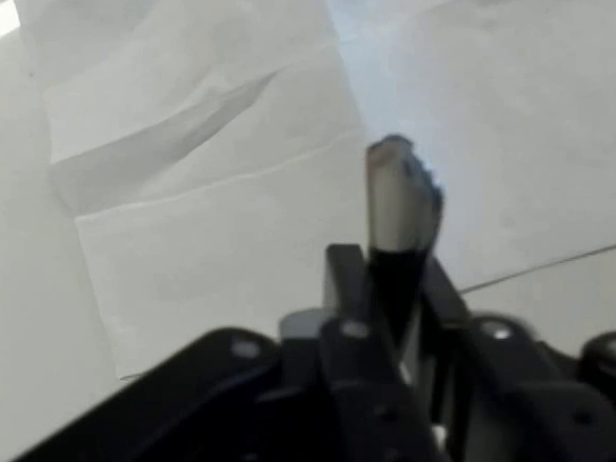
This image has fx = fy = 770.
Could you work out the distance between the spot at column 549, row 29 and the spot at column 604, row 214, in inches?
2.1in.
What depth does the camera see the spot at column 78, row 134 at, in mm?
270mm.
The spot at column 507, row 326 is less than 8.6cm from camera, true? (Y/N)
N.
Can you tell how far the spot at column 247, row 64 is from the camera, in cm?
24.7cm.
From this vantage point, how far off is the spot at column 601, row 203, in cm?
21.7cm.
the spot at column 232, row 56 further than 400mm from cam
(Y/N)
N.
